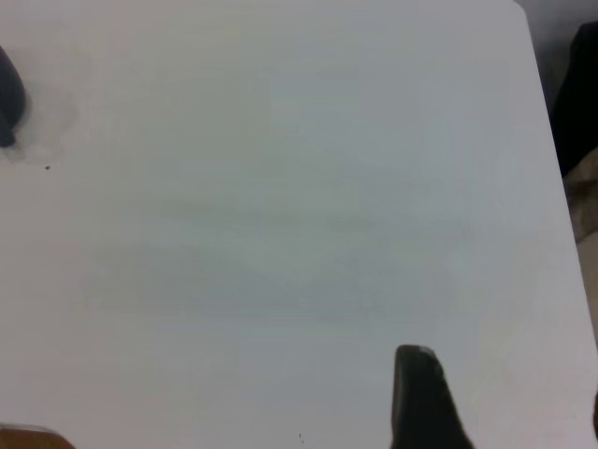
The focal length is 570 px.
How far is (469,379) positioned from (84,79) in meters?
0.494

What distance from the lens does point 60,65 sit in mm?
632

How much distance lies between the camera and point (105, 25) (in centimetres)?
66.8

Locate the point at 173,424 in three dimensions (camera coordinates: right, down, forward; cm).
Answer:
(-9.4, 15.2, 44.6)

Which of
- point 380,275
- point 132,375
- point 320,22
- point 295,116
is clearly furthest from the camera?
point 320,22

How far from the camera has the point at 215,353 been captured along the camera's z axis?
0.477m

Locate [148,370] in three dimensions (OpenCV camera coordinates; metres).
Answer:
(-0.119, 0.116, 0.466)

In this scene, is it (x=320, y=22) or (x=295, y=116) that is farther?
(x=320, y=22)

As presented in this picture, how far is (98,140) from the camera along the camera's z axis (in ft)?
1.913

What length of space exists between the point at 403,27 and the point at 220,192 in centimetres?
32.2

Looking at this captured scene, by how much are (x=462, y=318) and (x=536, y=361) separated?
0.228 feet

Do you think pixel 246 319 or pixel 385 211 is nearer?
pixel 246 319

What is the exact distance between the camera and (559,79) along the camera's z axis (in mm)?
966

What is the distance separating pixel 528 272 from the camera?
0.533 meters

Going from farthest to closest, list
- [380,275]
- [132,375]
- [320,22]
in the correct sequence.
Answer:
[320,22] → [380,275] → [132,375]

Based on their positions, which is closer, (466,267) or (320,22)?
(466,267)

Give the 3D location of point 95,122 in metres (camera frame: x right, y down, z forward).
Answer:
(-0.206, -0.112, 0.596)

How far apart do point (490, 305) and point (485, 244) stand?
0.063 metres

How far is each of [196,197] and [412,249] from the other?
0.701ft

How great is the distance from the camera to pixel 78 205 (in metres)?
0.543

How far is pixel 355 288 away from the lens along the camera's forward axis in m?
0.514

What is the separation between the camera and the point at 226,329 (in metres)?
0.488

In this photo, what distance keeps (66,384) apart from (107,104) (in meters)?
0.299
